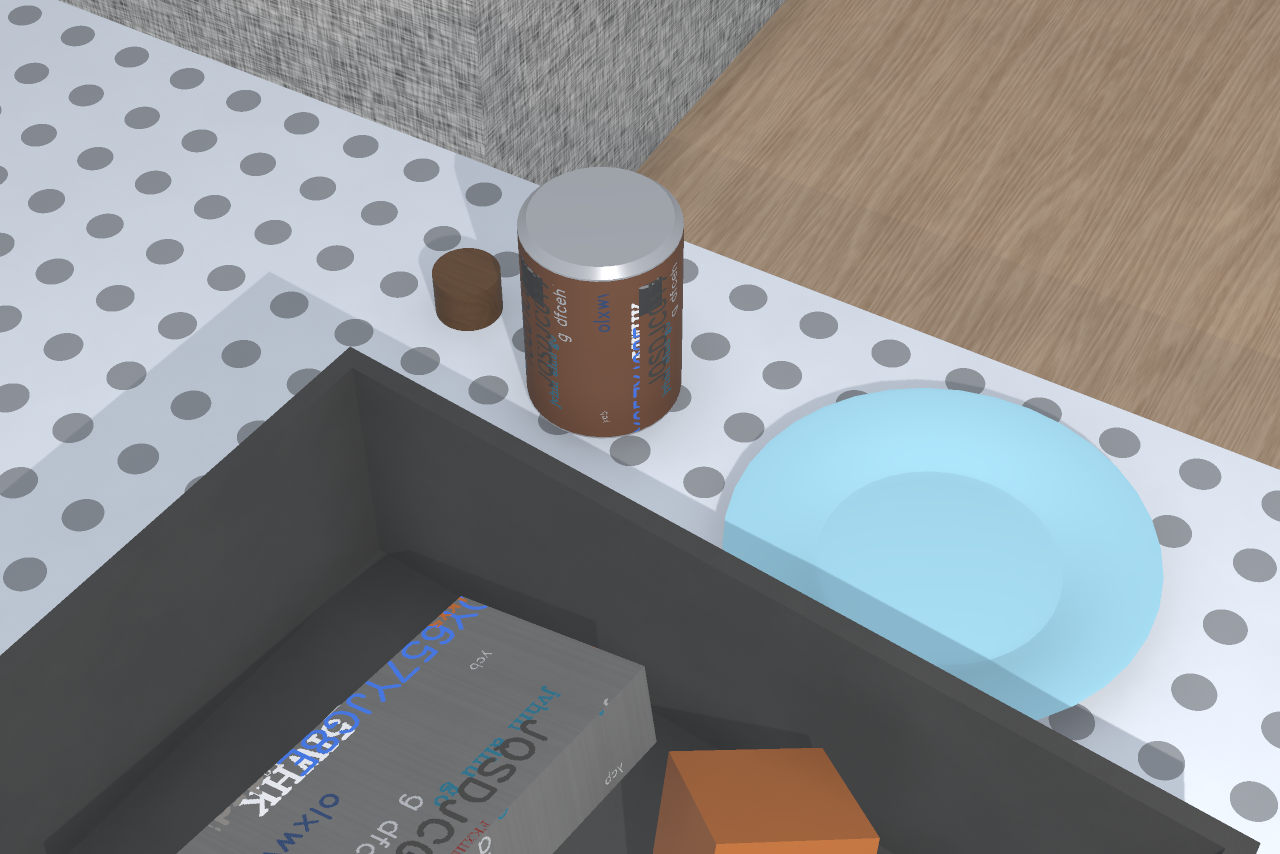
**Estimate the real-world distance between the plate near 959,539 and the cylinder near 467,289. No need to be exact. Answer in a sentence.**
The plate near 959,539 and the cylinder near 467,289 sit about 11 inches from each other.

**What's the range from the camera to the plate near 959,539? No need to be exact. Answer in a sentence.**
Along the camera's viewing axis, the plate near 959,539 is 37 inches out.

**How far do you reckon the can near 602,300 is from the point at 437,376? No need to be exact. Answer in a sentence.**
The distance separating the can near 602,300 and the point at 437,376 is roughly 5 inches.

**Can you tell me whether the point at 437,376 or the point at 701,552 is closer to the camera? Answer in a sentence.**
From the camera's viewpoint, the closer of the point at 437,376 and the point at 701,552 is the point at 701,552.

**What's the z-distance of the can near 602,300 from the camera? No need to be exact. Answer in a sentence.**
The can near 602,300 has a depth from the camera of 36 inches.

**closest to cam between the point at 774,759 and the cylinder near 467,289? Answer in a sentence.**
In the comparison between the point at 774,759 and the cylinder near 467,289, the closer to the camera is the point at 774,759.

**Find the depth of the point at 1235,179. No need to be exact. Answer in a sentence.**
The range from the camera to the point at 1235,179 is 80 inches.

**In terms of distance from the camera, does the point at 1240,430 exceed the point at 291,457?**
Yes.

